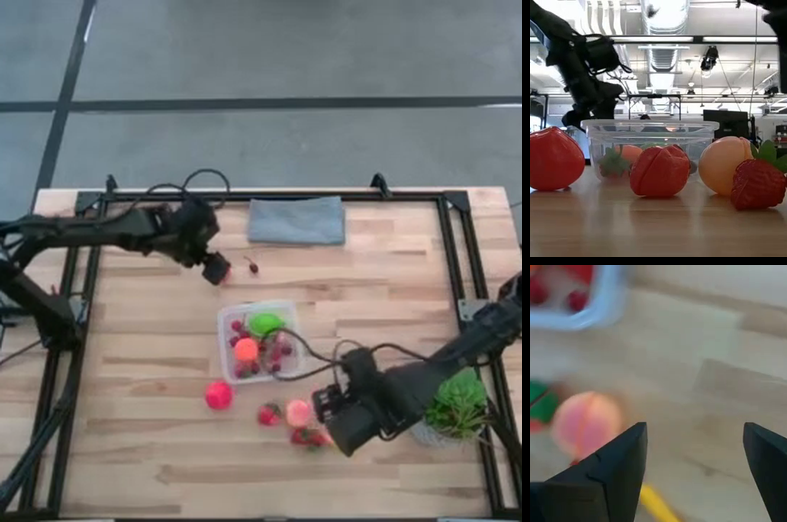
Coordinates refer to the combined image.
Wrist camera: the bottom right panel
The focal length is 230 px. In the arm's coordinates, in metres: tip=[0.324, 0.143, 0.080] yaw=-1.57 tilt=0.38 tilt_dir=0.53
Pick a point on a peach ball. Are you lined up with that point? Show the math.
Peach ball: pixel (586, 423)
Where the gripper would land: (712, 410)
Offset right in the image ≈ -0.089 m
Offset up in the image ≈ -0.006 m
Image right, in the arm's axes = (cos(yaw), sin(yaw)) = (cos(-1.57), sin(-1.57)) = (0.001, -1.000)
Image up, in the arm's axes = (-sin(yaw), cos(yaw)) = (1.000, 0.001)
Move = offset right * image right + offset up * image up = -0.089 * (0.001, -1.000) + (-0.006) * (1.000, 0.001) = (-0.006, 0.089) m
Goal = tip + move = (0.324, 0.143) + (-0.006, 0.089) = (0.318, 0.232) m
Length of the move = sqrt((-0.006)^2 + 0.089^2) = 0.089 m
Lined up (within 0.02 m)? 0.089 >= 0.02, so no
